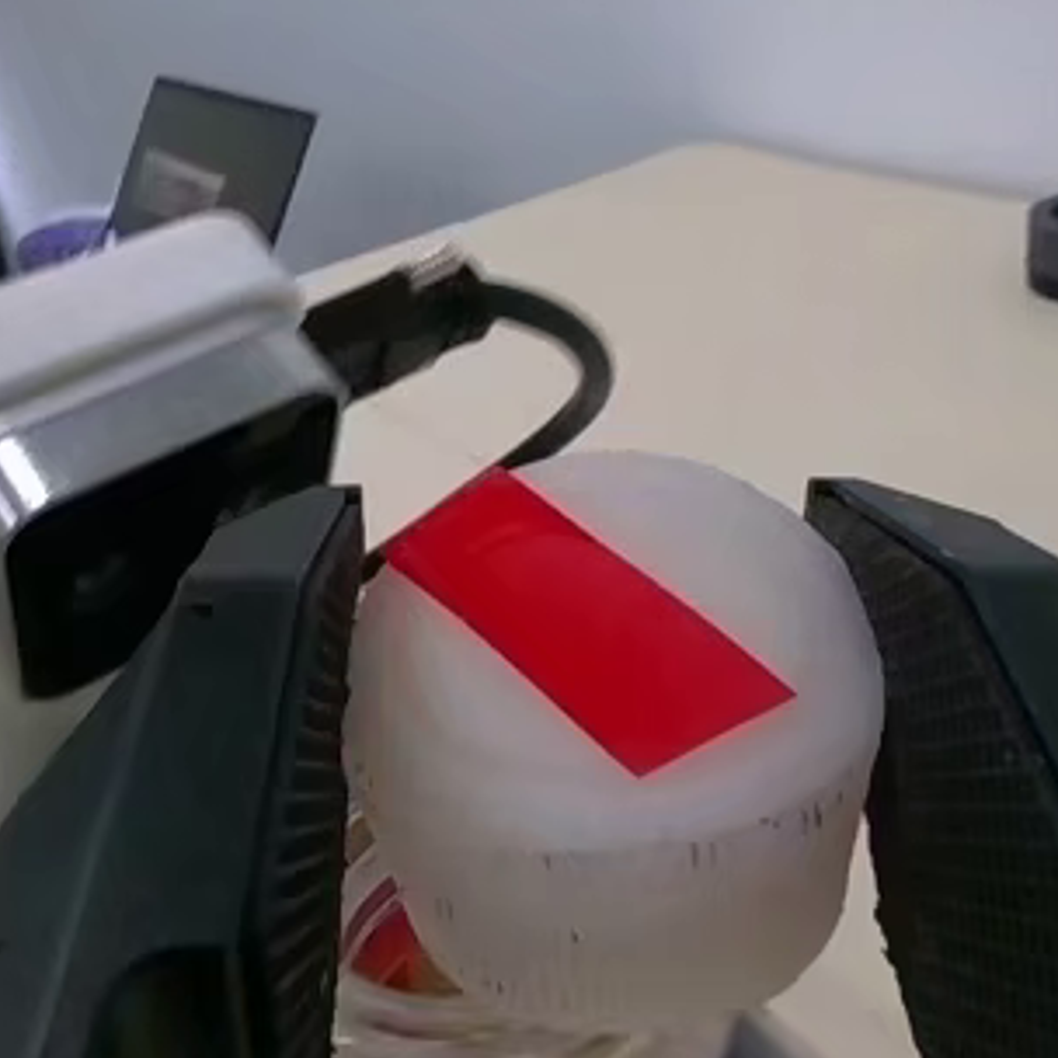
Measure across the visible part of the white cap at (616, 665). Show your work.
True span ≈ 3.7 cm
Endpoints: (616, 454), (616, 1024)
Span in pixels = 1024 - 454 = 570 px
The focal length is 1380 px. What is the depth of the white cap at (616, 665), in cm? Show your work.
Distance = focal length · true span / span in pixels = 1380 · 3.7 / 570 = 9.0 cm
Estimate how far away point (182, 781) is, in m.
0.065
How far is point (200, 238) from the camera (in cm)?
16.9
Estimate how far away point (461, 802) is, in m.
0.082
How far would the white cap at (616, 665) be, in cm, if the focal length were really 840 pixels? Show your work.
Distance = focal length · true span / span in pixels = 840 · 3.7 / 570 = 5.5 cm
